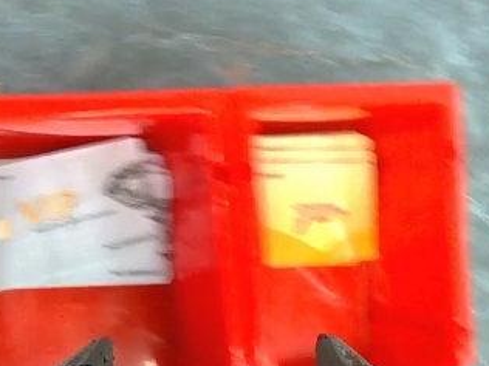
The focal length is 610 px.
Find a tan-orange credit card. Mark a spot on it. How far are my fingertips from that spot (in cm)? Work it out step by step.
Where the fingertips would meet: at (213, 353), depth: about 14.9 cm
Tan-orange credit card: at (313, 179), depth: about 32.6 cm
Forward = object depth - fingertip depth = 32.6 - 14.9 = 17.7 cm
Right of the fingertips: about 5.1 cm
Down from the fingertips: about -7.0 cm
Total distance = sqrt(forward^2 + right^2 + down^2) = sqrt(17.7^2 + 5.1^2 + (-7.0)^2) = 19.7 cm
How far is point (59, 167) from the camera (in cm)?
27.9
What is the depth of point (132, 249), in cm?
29.5
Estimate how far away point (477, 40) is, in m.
0.39
